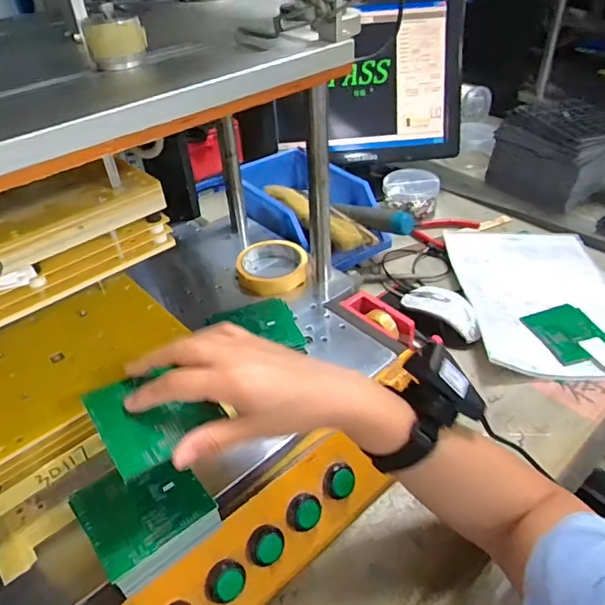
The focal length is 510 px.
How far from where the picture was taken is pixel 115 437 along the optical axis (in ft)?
1.148

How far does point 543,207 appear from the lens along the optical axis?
900mm

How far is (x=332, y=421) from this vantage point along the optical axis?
0.355 m

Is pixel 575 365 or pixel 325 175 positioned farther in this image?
pixel 575 365

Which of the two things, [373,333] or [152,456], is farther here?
[373,333]

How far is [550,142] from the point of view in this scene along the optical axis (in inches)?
34.90

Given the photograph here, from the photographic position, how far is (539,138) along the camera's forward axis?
0.912 metres

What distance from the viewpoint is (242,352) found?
362 mm

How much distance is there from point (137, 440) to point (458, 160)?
938 millimetres

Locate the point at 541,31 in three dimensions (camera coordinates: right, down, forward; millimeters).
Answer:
(489, -556, 1048)

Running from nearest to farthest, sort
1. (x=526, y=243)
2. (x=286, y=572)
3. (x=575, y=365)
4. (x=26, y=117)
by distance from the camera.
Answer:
(x=26, y=117), (x=286, y=572), (x=575, y=365), (x=526, y=243)

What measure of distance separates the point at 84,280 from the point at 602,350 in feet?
1.958

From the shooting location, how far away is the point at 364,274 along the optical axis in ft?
2.545

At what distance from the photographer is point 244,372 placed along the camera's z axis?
0.344 metres

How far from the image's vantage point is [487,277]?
728 millimetres

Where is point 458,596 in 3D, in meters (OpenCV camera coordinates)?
(0.133, 0.250, 0.436)

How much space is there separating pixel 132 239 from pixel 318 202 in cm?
26.5

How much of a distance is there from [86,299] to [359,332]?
0.287 m

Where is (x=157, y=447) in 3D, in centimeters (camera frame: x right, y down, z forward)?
(-9.9, 9.8, 34.8)

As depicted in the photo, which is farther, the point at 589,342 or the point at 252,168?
the point at 252,168

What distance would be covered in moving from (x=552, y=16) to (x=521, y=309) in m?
0.684

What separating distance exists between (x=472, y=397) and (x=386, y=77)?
66.1cm

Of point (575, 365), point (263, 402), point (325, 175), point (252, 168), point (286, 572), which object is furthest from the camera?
point (252, 168)
